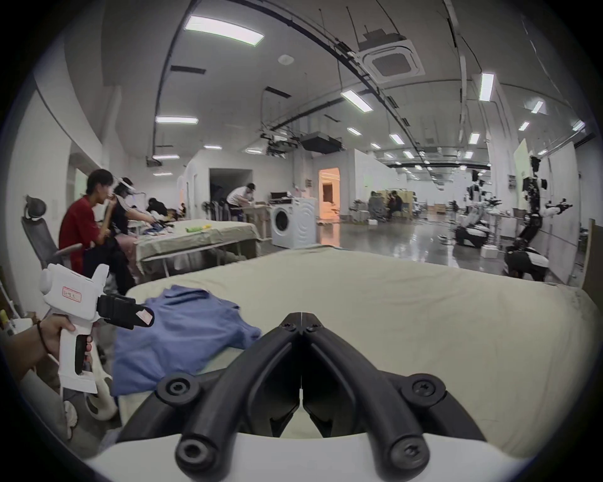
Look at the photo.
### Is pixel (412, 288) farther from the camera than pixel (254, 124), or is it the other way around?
pixel (254, 124)

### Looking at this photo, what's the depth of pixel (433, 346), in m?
0.27

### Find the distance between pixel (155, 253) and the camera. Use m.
1.10

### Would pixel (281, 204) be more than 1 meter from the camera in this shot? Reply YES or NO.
YES

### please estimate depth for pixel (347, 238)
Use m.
3.95

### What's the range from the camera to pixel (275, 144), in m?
7.00

